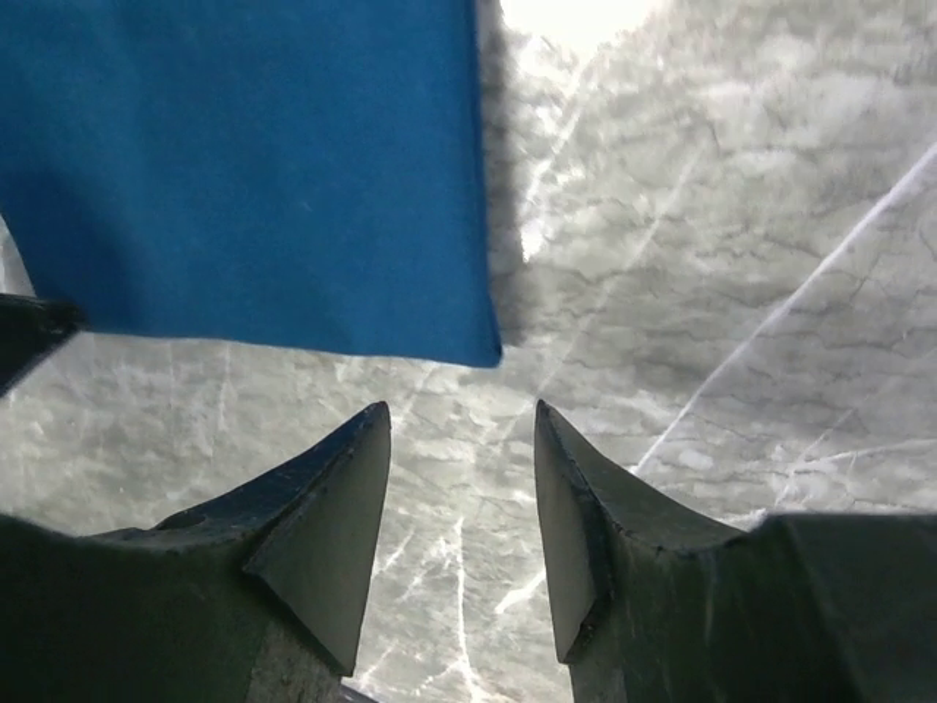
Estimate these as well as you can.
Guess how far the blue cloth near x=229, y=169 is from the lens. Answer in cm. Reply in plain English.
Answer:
The blue cloth near x=229, y=169 is at a depth of 19 cm.
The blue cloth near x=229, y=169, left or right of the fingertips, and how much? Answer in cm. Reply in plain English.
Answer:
Centering the tool tip on the blue cloth near x=229, y=169 calls for a sideways translation of 8 cm left.
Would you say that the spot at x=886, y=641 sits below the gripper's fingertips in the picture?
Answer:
Yes.
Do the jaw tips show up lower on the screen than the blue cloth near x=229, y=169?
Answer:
Yes.
